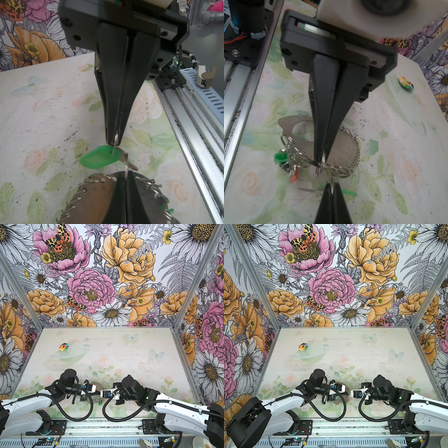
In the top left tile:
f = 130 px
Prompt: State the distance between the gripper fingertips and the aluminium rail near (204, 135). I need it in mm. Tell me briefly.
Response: That's about 203 mm.

